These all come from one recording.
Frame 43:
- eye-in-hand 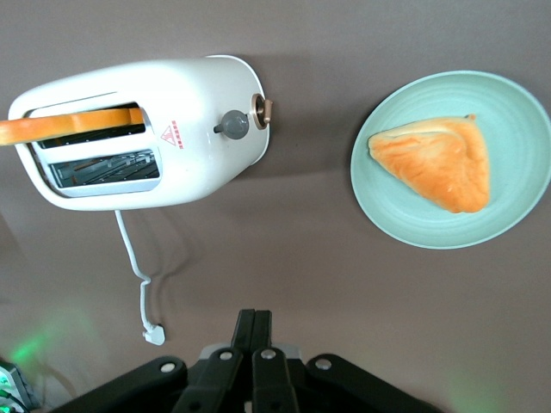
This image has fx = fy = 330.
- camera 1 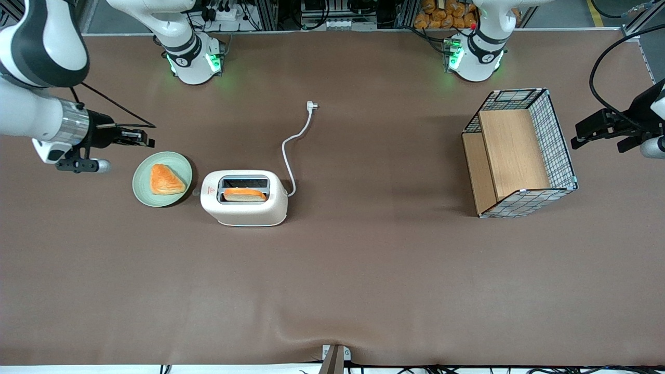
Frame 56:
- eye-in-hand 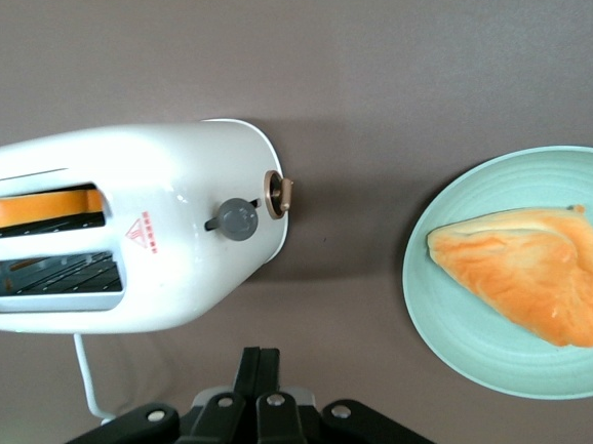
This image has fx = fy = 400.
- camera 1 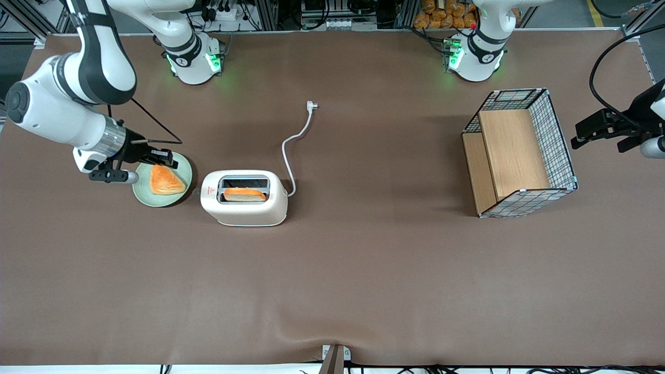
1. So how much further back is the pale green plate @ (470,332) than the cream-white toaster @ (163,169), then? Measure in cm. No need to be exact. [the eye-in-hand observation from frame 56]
12
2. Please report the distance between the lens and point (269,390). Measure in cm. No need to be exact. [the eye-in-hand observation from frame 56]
12
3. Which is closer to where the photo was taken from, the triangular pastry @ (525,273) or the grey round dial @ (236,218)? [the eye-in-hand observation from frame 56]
grey round dial
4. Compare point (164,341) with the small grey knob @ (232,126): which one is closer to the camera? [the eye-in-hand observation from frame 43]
small grey knob @ (232,126)
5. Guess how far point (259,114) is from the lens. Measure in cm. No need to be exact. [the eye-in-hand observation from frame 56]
35
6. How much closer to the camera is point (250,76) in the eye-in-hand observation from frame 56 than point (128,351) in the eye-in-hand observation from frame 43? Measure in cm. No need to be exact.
34
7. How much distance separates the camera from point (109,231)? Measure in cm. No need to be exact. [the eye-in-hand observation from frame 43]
57
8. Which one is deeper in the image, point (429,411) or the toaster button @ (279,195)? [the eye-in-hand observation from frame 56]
point (429,411)
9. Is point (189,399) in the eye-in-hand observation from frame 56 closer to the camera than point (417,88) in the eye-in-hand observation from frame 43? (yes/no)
no
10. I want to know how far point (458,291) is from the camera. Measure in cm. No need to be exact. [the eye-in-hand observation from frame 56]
34
